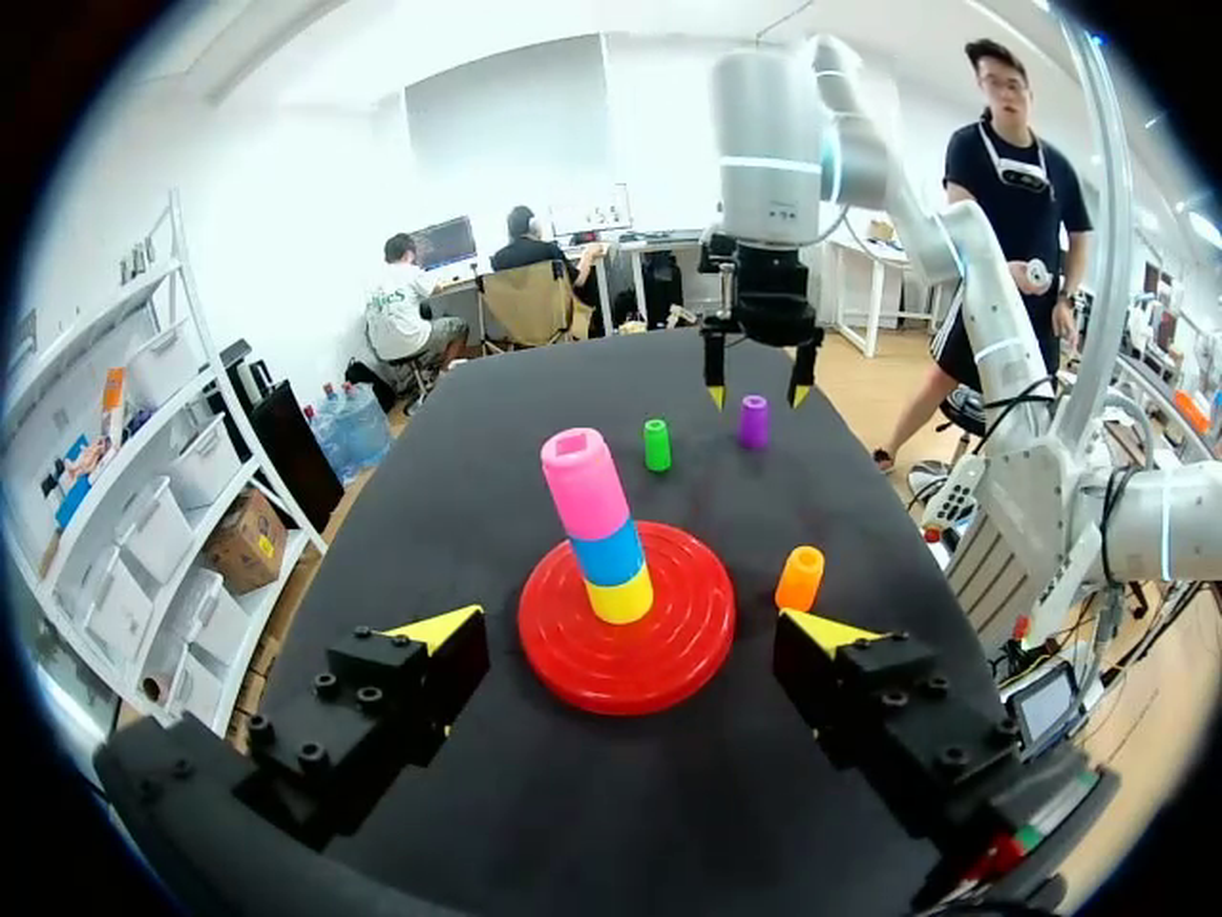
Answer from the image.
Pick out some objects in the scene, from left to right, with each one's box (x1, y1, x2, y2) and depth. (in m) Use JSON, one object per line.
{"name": "beige office chair", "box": [477, 262, 592, 353], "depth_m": 1.920}
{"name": "red round plate", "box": [517, 522, 735, 714], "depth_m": 0.250}
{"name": "pink cylinder", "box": [540, 428, 630, 541], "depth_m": 0.207}
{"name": "yellow cylinder", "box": [586, 565, 653, 625], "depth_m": 0.266}
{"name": "green cylinder", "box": [643, 418, 672, 472], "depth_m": 0.422}
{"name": "purple cylinder", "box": [739, 395, 769, 449], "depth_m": 0.446}
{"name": "orange cylinder", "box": [775, 546, 825, 613], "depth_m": 0.264}

